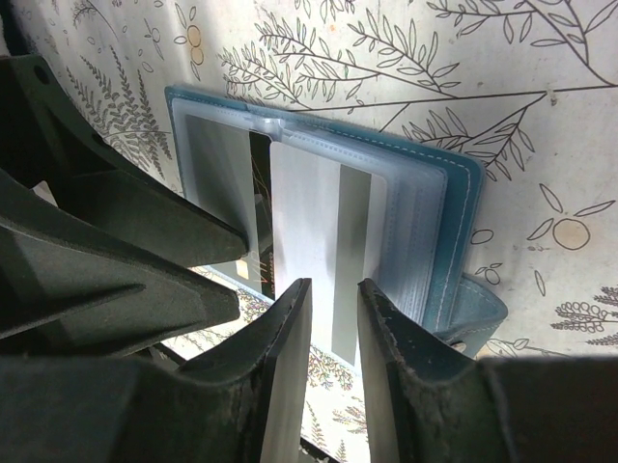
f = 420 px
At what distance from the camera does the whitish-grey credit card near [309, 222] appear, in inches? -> 6.2
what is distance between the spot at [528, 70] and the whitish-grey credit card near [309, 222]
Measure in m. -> 0.087
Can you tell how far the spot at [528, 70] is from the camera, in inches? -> 4.0
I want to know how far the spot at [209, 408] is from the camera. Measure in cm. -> 4.6
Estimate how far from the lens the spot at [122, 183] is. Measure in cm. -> 17.9
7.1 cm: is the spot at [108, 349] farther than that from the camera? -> yes
